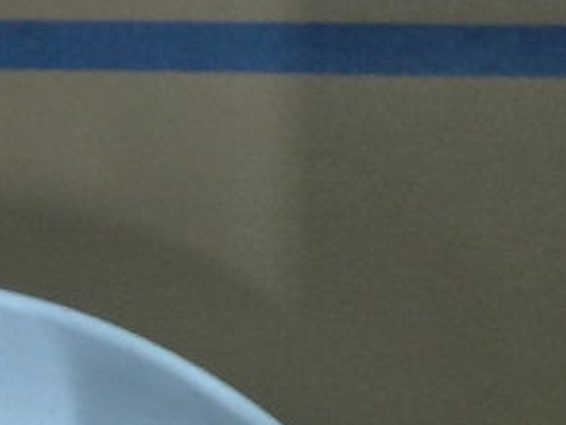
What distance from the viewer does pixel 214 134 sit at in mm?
182

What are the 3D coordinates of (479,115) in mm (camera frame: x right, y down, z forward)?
(38, -19, 173)

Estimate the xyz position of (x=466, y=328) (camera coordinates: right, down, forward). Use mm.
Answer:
(35, 23, 171)

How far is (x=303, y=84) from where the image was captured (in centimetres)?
17.9

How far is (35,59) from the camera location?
0.190 metres

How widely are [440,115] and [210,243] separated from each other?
0.170ft

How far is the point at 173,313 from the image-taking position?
18.2 centimetres

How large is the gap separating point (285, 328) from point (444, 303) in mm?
32

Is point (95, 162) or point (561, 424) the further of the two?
point (95, 162)

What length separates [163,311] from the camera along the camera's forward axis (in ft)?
0.599

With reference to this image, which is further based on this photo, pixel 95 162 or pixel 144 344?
pixel 95 162

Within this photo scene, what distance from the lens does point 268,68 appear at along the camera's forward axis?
0.181 meters

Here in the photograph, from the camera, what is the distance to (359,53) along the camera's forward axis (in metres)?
0.178

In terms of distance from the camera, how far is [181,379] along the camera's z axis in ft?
0.520

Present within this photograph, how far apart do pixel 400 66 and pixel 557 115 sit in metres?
0.032

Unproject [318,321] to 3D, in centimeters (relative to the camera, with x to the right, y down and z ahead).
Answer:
(0.7, 2.1, 17.6)

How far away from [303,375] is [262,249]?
0.026 m

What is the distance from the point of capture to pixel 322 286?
0.176 metres

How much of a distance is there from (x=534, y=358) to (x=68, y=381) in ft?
0.287

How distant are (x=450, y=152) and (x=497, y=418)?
53mm
